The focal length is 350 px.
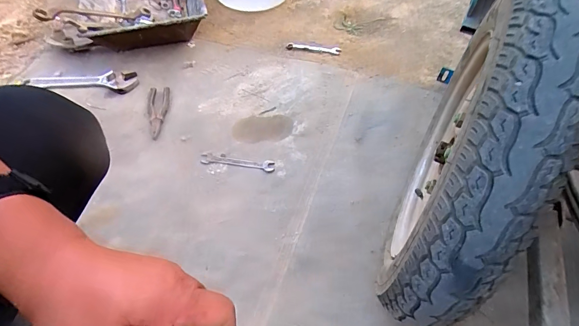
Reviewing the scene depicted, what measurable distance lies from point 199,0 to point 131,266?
0.90 meters

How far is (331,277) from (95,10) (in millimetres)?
970

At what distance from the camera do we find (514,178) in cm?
25.6

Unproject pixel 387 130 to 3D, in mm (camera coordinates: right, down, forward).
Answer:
(221, -74, 783)

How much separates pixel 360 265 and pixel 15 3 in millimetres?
1321

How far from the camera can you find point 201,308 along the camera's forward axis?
0.23 meters

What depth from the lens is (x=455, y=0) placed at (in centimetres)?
104.8

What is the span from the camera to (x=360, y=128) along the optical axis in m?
0.78

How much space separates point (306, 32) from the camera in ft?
3.33

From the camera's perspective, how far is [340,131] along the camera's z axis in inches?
30.13

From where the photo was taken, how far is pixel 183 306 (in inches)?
8.69

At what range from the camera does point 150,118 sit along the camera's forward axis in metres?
0.80

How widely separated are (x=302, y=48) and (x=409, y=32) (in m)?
0.32

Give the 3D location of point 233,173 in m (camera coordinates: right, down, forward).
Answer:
(-0.116, 0.022, 0.720)

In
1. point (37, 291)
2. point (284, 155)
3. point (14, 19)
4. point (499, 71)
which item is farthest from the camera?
point (14, 19)

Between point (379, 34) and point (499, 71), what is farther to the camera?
point (379, 34)

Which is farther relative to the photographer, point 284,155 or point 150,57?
point 150,57

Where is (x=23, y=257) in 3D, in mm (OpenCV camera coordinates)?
(-156, 56, 203)

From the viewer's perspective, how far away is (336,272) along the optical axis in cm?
58.7

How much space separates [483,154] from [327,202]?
16.61 inches

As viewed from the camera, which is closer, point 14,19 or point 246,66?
point 246,66

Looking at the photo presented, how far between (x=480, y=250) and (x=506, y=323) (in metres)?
0.37

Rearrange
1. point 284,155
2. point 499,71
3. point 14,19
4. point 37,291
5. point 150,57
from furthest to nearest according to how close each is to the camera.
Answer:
point 14,19
point 150,57
point 284,155
point 499,71
point 37,291
